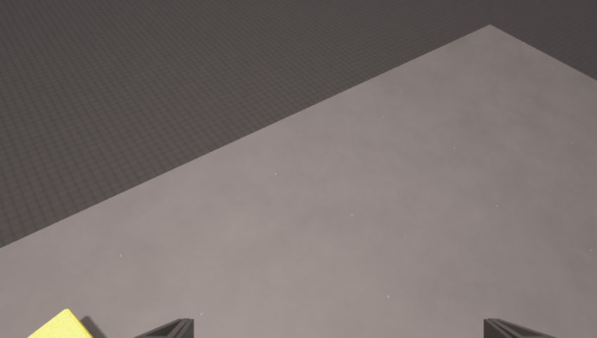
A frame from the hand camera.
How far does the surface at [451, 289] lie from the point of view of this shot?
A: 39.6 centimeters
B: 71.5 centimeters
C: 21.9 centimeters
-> A: 39.6 centimeters
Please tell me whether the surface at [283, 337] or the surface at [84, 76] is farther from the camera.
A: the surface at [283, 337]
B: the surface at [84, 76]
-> B: the surface at [84, 76]
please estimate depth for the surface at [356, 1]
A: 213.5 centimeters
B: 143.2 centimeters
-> A: 213.5 centimeters
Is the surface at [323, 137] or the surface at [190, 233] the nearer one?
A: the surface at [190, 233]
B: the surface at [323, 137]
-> A: the surface at [190, 233]
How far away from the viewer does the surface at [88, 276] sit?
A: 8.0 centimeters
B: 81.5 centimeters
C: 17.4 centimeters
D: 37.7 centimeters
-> D: 37.7 centimeters
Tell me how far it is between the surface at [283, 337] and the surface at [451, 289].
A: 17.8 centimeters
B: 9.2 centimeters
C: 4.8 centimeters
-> A: 17.8 centimeters
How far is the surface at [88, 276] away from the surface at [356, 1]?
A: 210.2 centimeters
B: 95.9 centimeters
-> A: 210.2 centimeters
